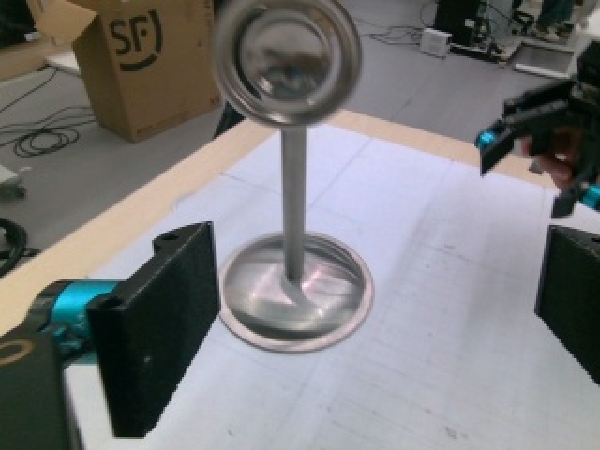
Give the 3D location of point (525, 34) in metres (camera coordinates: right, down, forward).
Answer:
(1.825, -1.540, 3.110)

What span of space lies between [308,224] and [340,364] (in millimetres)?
175

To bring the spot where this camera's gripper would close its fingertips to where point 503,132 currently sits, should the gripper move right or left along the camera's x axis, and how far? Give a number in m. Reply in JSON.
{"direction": "right", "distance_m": 0.143}

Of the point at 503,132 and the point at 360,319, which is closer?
the point at 503,132

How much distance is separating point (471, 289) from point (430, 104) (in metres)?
1.995

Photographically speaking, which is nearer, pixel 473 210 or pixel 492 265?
pixel 492 265

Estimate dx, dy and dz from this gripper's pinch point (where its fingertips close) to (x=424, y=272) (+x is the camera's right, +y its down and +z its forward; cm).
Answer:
(10.6, 4.1, 29.0)

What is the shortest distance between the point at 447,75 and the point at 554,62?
0.956m

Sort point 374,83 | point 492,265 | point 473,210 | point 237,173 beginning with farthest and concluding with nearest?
point 374,83 > point 237,173 > point 473,210 > point 492,265

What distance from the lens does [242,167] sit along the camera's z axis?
1.780 ft

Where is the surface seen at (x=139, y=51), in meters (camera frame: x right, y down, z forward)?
(-0.621, -0.678, 1.647)

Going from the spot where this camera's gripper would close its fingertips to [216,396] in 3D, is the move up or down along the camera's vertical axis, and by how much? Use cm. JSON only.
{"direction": "down", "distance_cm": 12.0}

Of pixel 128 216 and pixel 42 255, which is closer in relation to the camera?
pixel 42 255

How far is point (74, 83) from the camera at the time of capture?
7.535ft

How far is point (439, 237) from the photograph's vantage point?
44.3 cm

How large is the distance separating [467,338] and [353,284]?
0.113 meters

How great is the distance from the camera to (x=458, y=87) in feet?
7.730

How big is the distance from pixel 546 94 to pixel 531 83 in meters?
2.621

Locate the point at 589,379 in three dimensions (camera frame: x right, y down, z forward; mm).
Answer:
(238, 127, 311)

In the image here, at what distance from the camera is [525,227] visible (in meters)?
0.457

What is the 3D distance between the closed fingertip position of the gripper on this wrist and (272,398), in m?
0.233

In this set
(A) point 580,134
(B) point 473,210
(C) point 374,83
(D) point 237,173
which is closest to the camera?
(A) point 580,134

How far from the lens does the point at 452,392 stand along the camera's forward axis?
305 mm

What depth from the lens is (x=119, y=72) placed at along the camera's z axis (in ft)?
5.352

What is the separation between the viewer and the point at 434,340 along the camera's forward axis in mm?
342

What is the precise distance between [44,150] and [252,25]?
6.190ft

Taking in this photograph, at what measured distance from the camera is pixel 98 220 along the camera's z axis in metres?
0.480
